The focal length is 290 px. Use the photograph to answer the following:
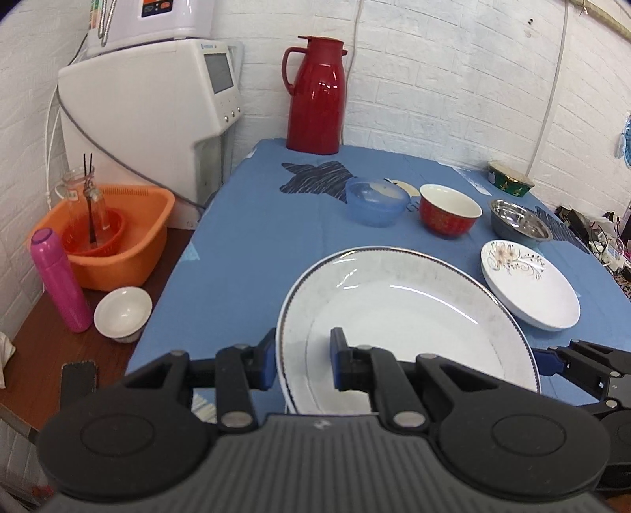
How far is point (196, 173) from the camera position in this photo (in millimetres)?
606

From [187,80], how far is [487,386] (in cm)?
63.9

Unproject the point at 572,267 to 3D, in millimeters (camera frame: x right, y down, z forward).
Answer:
(514, 11, 454)

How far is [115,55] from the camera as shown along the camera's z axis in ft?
1.255

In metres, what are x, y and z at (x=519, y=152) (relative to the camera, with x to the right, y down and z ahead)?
(0.663, -0.374, 0.795)

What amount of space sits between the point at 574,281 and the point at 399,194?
386mm

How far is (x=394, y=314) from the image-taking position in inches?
7.67

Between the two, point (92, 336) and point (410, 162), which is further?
point (410, 162)

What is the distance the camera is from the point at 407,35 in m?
0.596

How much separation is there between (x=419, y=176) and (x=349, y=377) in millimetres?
659

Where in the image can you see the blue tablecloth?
(252,237)

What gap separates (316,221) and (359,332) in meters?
0.274

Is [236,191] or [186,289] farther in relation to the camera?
[236,191]

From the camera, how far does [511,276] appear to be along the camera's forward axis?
0.381 m

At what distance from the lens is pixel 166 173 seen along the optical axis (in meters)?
0.583

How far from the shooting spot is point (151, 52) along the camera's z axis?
1.311ft

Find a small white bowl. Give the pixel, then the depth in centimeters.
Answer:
(123,314), 42.6 centimeters

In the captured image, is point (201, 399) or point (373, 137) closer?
point (201, 399)

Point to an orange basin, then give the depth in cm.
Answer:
[146,242], 45.0 cm

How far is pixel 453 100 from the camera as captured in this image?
0.708 metres

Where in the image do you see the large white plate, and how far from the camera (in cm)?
(406,316), 19.6 cm
